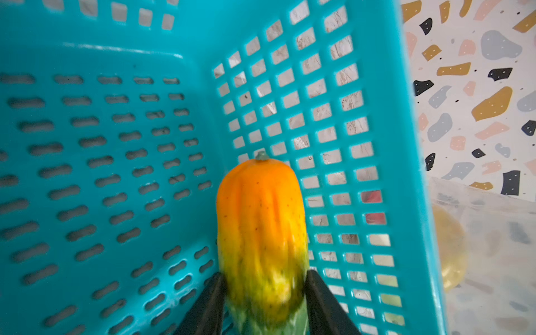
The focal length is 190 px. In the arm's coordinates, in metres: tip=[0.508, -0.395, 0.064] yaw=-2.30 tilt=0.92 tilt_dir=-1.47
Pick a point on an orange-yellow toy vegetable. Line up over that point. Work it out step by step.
Orange-yellow toy vegetable: pixel (261, 226)
Where the gripper would land: (262, 285)
Error right in the image ≈ -0.013 m
Error up in the image ≈ 0.028 m
Image right, in the arm's axes = (cos(yaw), sin(yaw)) = (cos(-2.30), sin(-2.30)) = (-0.666, -0.746)
Image up, in the arm's axes = (-sin(yaw), cos(yaw)) = (0.746, -0.666)
Move = error right × image right + error up × image up = -0.013 × (-0.666, -0.746) + 0.028 × (0.746, -0.666) = (0.030, -0.009) m
Goal = tip + move = (0.508, -0.395) + (0.030, -0.009) = (0.538, -0.404) m
Length of the move = √(0.030² + (-0.009)²) = 0.031 m
Already lined up (within 0.02 m)? 0.031 ≥ 0.02, so no
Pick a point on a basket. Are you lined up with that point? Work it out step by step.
Basket: pixel (289, 87)
Where the gripper would land: (262, 285)
Error right in the image ≈ 0.005 m
Error up in the image ≈ 0.095 m
Image right, in the arm's axes = (cos(yaw), sin(yaw)) = (cos(-2.30), sin(-2.30)) = (-0.666, -0.746)
Image up, in the arm's axes = (-sin(yaw), cos(yaw)) = (0.746, -0.666)
Move = error right × image right + error up × image up = 0.005 × (-0.666, -0.746) + 0.095 × (0.746, -0.666) = (0.068, -0.067) m
Goal = tip + move = (0.508, -0.395) + (0.068, -0.067) = (0.576, -0.462) m
Length of the move = √(0.068² + (-0.067)²) = 0.095 m
Lined up (within 0.02 m)? 0.095 ≥ 0.02, so no
